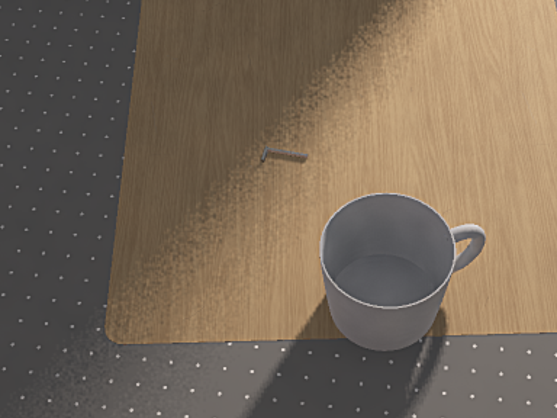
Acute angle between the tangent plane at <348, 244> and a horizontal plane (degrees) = 85
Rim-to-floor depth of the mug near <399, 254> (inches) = 2.7
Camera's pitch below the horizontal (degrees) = 55
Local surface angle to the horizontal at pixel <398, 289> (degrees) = 0
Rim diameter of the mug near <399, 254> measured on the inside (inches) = 3.4
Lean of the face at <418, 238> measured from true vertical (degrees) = 5
